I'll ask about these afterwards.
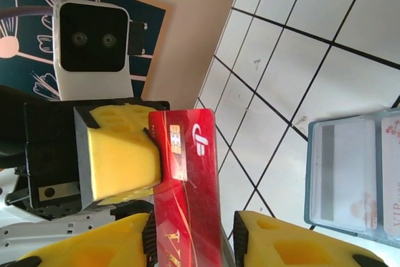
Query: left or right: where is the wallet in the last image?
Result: right
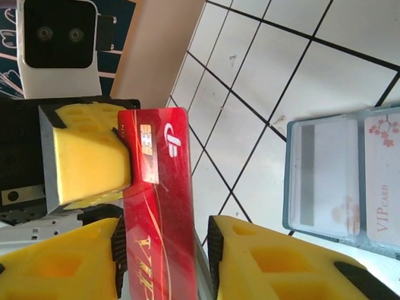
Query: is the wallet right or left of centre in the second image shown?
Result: right
